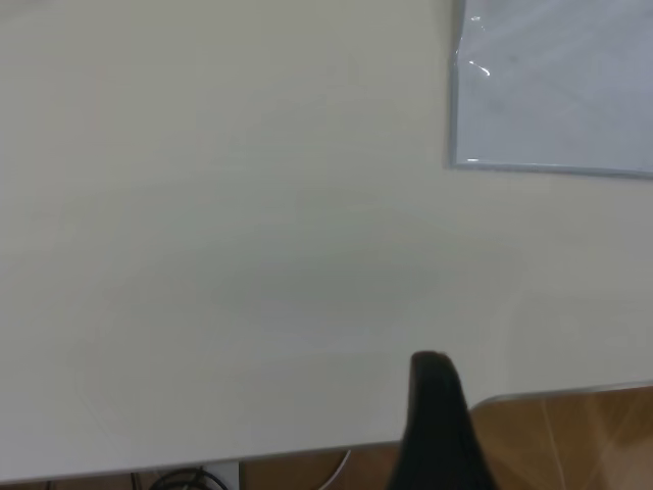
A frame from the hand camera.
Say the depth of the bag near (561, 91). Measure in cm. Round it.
About 57 centimetres.
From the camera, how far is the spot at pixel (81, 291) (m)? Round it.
About 0.49 metres.
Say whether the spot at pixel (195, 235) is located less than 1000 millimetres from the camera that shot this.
Yes.
